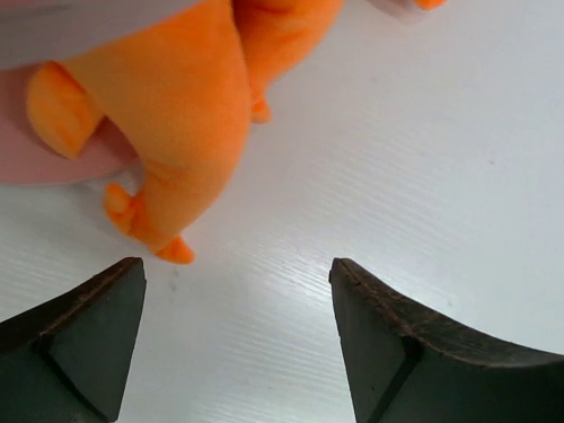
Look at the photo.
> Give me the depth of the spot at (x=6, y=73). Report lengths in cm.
19.1 cm
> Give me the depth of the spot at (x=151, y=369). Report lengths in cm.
23.4 cm
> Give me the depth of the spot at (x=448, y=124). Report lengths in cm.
30.8 cm
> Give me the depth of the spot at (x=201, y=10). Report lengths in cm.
15.4 cm
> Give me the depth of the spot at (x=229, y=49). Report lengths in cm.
17.0 cm
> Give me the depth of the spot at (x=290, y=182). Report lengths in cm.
26.7 cm
